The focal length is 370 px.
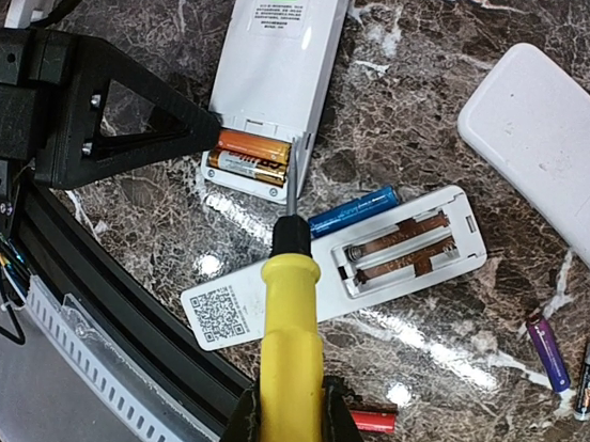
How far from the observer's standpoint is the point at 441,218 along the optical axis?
0.472 ft

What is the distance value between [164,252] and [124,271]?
0.04m

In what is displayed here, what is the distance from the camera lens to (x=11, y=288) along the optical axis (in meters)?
0.29

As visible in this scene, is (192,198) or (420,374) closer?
(420,374)

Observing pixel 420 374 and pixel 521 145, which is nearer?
pixel 521 145

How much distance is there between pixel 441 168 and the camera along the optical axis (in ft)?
0.51

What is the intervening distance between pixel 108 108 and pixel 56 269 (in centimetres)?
14.2

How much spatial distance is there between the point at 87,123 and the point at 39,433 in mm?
419

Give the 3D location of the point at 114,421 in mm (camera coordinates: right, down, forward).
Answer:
(-150, 168, 249)

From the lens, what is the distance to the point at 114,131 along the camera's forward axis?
22.0 centimetres

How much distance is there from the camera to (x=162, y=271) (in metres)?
0.21

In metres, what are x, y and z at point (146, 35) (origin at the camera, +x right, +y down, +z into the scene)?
(-0.096, -0.121, 0.205)

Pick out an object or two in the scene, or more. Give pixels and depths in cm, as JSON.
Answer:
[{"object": "purple battery", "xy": [547, 351], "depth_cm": 13.4}, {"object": "blue battery", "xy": [351, 211], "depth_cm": 16.0}, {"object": "red battery", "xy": [372, 422], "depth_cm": 16.6}, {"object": "yellow-handled screwdriver", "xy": [288, 358], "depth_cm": 8.8}]

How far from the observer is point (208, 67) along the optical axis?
19.0cm

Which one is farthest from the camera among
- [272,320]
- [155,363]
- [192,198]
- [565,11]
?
[155,363]

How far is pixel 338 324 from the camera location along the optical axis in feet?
0.58

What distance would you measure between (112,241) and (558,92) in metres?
0.27

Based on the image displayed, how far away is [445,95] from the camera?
150 millimetres
